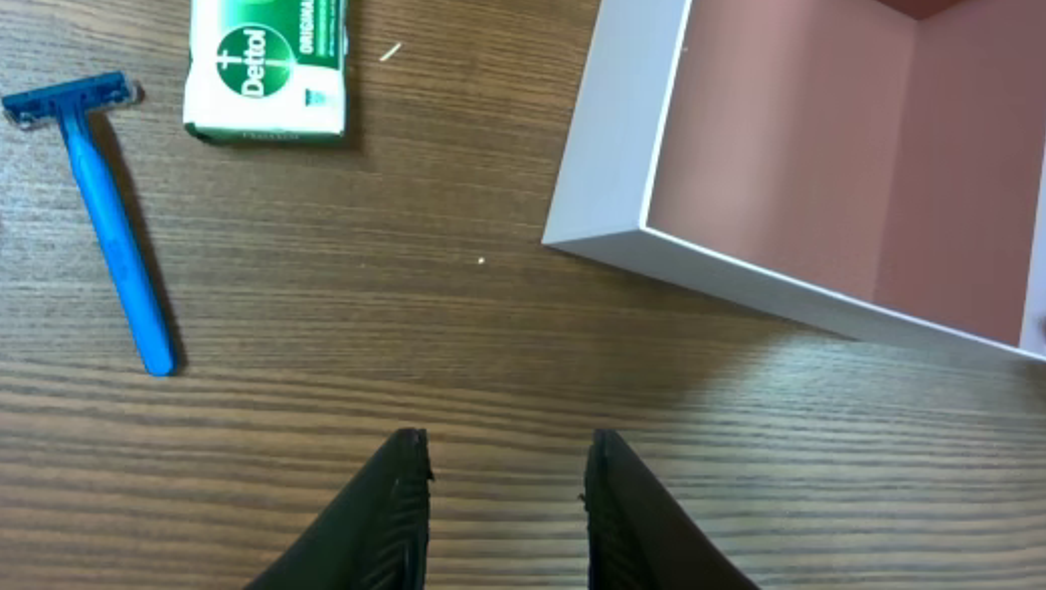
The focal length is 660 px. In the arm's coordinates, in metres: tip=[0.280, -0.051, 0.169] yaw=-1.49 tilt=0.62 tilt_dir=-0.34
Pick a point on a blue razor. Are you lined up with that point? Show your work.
Blue razor: at (61, 103)
Spot straight below the gripper: (383, 354)
Error right in the picture ≈ -0.119 m
Error up in the picture ≈ 0.092 m
Picture right, in the arm's axes = (cos(yaw), sin(yaw)) = (cos(-1.49), sin(-1.49)) = (0.081, -0.997)
Picture up, in the arm's axes = (-sin(yaw), cos(yaw)) = (0.997, 0.081)
Move = error right × picture right + error up × picture up = -0.119 × (0.081, -0.997) + 0.092 × (0.997, 0.081) = (0.082, 0.126) m
Target = tip + move = (0.280, -0.051) + (0.082, 0.126) = (0.362, 0.075) m
Distance to move = √(0.082² + 0.126²) = 0.150 m
Lined up (within 0.02 m)? 0.150 ≥ 0.02, so no
